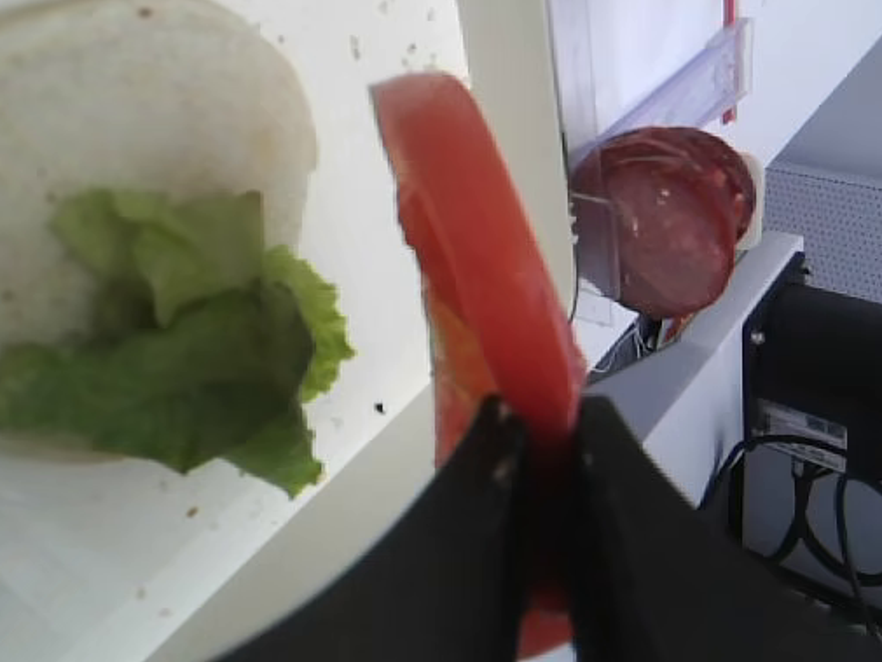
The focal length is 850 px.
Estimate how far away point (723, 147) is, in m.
0.284
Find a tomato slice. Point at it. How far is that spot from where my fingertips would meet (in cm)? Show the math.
Where the fingertips would meet: at (548, 457), depth ≈ 12.1 cm
Tomato slice: at (502, 339), depth ≈ 10.4 cm
Forward = object depth − fingertip depth = 10.4 − 12.1 = -1.7 cm
Right of the fingertips ≈ -0.6 cm
Down from the fingertips ≈ -1.8 cm
Distance = √(forward² + right² + down²) = √((-1.7)² + (-0.6)² + (-1.8)²) = 2.5 cm
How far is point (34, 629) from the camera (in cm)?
17.1
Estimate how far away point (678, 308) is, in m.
0.281
